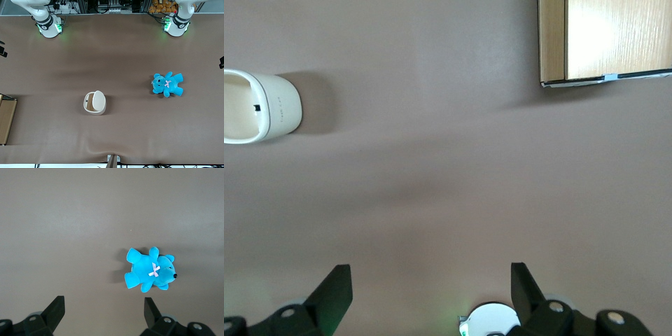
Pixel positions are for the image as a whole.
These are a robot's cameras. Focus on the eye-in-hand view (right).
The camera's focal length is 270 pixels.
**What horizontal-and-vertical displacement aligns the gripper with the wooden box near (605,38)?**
9.6 inches to the right, then 8.5 inches up.

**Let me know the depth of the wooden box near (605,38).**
16.0 inches.

